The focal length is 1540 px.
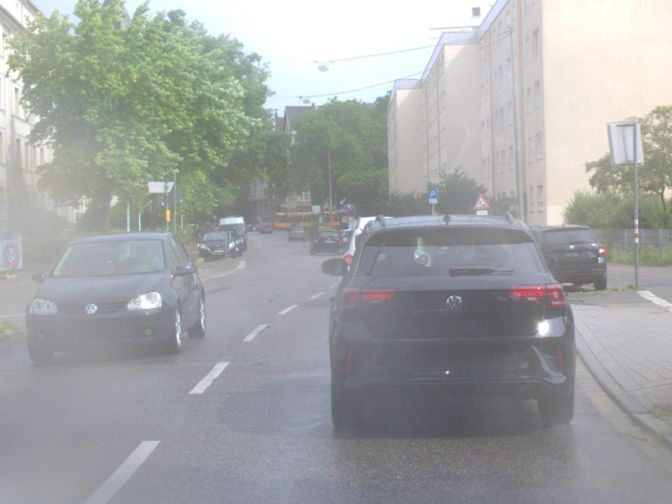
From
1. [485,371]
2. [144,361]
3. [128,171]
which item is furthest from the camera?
[128,171]

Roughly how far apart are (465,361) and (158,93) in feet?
165

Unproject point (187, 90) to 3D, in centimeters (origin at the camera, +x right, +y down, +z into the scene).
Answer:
(-577, -623, 5968)

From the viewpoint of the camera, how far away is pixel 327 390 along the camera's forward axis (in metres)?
10.5

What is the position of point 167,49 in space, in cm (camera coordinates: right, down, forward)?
(-678, -809, 6181)

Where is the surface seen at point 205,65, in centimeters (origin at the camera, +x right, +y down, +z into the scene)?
(-526, -750, 6211)

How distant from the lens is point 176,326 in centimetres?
1790

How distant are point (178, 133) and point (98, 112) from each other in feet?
13.8

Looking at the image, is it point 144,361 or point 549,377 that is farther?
point 144,361

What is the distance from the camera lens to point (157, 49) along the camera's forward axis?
199 feet

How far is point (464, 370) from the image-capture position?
1028 cm

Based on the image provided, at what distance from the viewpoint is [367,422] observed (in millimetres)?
10402

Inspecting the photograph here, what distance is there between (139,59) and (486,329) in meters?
51.6

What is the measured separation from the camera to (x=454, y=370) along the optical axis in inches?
408

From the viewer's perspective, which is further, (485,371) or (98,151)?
(98,151)

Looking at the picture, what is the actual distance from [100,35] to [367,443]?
165ft

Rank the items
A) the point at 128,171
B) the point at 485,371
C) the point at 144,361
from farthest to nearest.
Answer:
the point at 128,171 → the point at 144,361 → the point at 485,371

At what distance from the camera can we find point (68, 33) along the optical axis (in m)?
61.7

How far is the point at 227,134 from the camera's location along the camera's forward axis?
62764 mm

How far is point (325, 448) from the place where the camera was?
1040 cm

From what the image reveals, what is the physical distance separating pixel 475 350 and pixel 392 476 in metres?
1.08

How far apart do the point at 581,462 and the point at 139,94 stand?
51103 millimetres

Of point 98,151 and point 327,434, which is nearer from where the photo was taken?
point 327,434
